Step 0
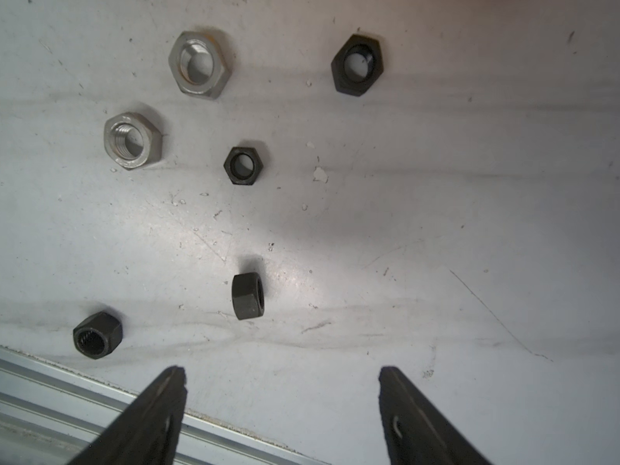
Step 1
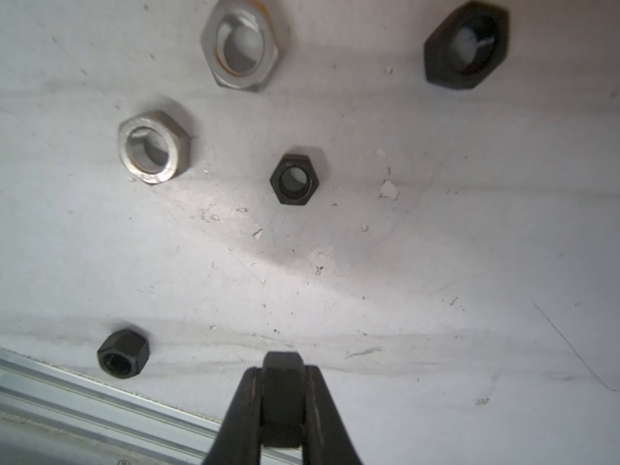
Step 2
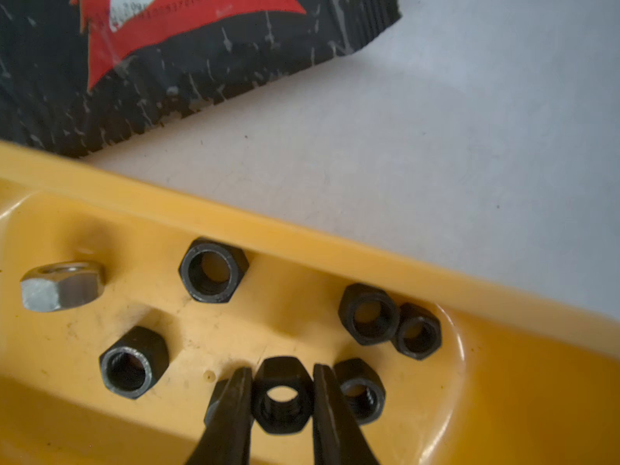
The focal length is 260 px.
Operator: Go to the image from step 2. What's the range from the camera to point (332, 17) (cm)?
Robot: 9.2 centimeters.
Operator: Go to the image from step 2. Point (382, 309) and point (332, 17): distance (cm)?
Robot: 10.4 centimeters.
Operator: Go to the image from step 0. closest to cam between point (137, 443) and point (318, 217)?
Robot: Point (137, 443).
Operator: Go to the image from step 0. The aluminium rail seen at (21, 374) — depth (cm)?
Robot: 16.4 centimeters.
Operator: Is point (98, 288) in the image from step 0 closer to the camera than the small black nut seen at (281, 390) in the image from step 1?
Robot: No.
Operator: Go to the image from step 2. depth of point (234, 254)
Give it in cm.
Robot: 9.9 centimeters.
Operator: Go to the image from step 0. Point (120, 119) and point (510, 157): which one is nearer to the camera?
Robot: Point (120, 119).
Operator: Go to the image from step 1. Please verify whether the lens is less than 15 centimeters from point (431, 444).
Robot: No.
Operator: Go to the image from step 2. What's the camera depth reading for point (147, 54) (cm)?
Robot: 8.9 centimeters.
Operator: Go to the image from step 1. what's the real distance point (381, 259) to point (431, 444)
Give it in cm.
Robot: 14.7 centimeters.
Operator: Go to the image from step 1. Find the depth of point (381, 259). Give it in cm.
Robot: 13.0 centimeters.
